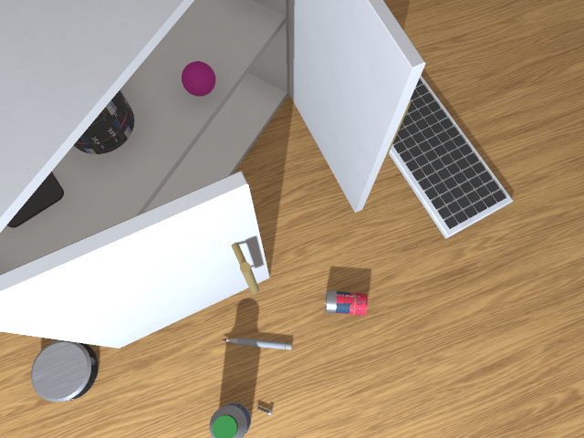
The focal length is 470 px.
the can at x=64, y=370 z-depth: 67cm
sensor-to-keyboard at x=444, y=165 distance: 79cm
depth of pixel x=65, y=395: 66cm
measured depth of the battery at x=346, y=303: 70cm
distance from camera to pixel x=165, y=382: 70cm
